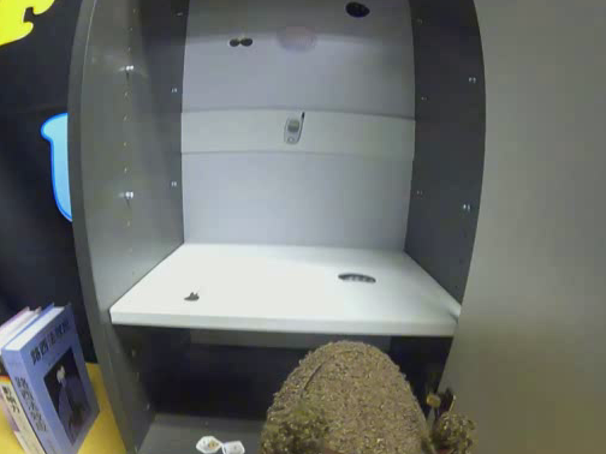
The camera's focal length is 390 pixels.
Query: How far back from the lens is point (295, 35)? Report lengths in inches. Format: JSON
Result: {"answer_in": 21.2}
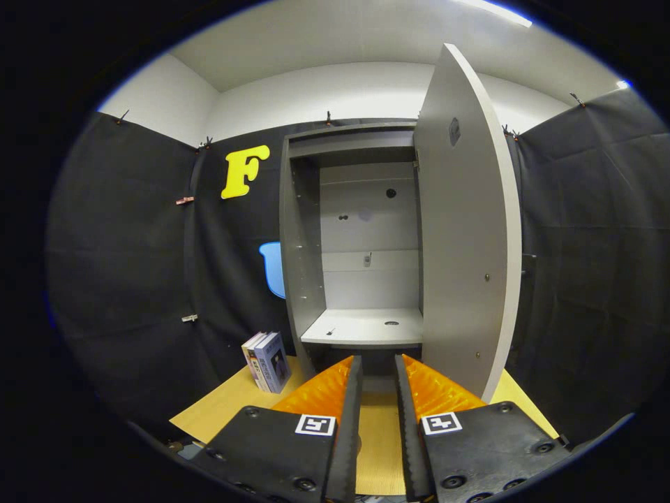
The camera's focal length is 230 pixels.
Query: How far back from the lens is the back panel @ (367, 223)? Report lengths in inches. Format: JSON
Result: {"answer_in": 30.7}
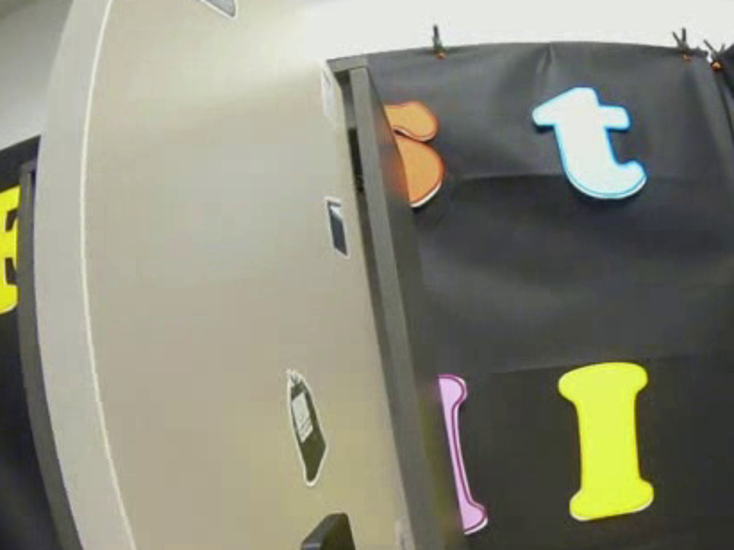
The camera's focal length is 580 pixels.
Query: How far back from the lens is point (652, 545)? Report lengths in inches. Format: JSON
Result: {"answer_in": 32.0}
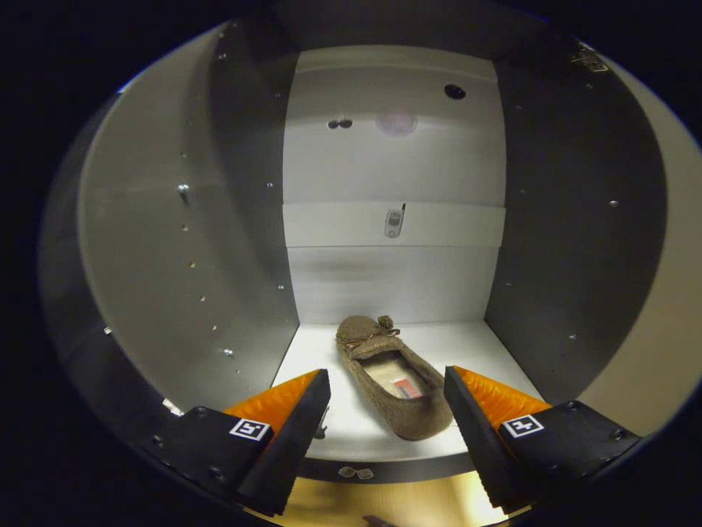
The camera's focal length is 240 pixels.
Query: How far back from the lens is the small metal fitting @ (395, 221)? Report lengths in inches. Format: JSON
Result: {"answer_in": 13.2}
